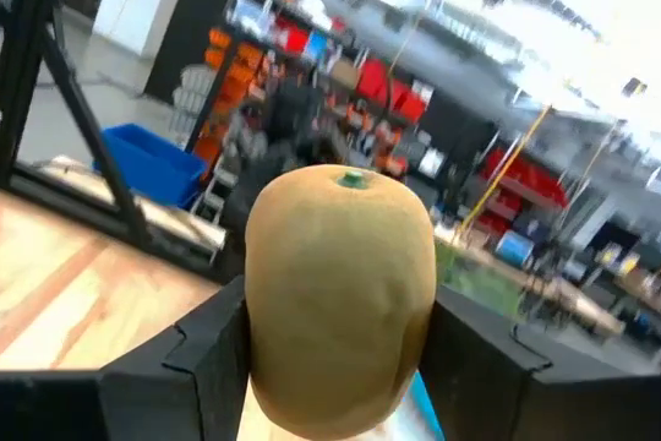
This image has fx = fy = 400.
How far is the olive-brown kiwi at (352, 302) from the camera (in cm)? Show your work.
Actual span ≈ 4.0 cm
Edges: (246, 302), (433, 302)
Span in the image = 433 - 246 = 187 px
Depth = focal length × actual span / span in the image = 400 × 4.0 / 187 = 8.6 cm
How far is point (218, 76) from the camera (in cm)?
244.3
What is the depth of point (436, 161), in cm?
467.7
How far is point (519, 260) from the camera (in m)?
2.54
